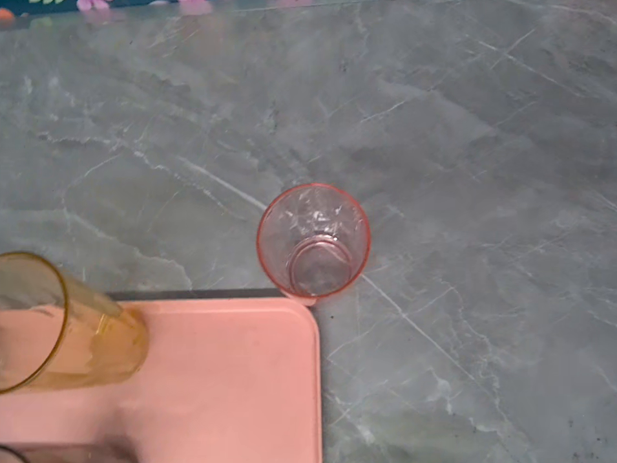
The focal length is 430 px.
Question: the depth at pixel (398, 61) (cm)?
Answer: around 47.4 cm

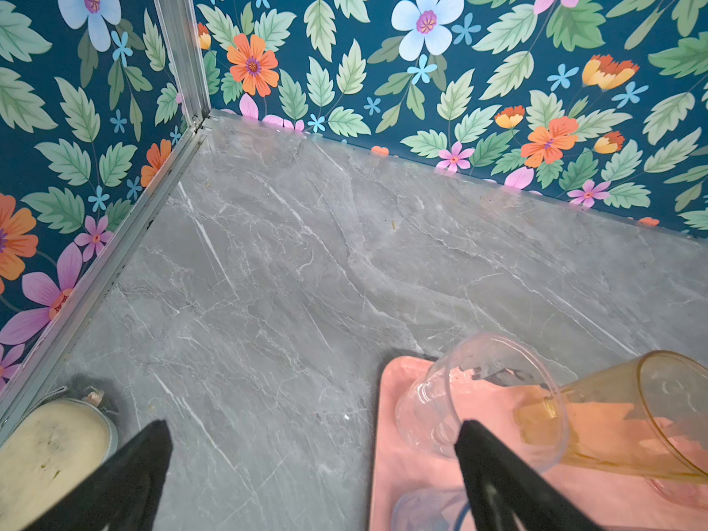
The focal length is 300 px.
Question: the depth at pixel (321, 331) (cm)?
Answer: around 35.0 cm

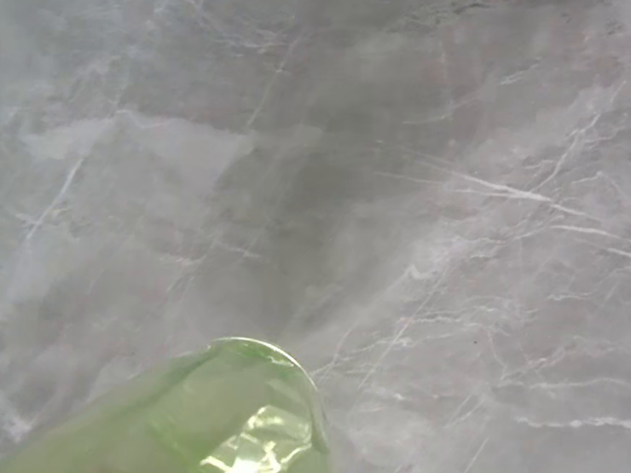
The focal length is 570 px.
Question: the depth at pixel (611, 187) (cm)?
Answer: around 24.7 cm

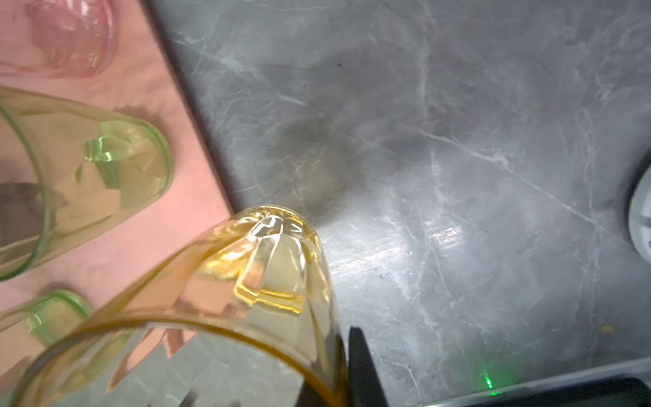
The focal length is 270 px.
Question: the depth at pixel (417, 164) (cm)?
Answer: around 17.9 cm

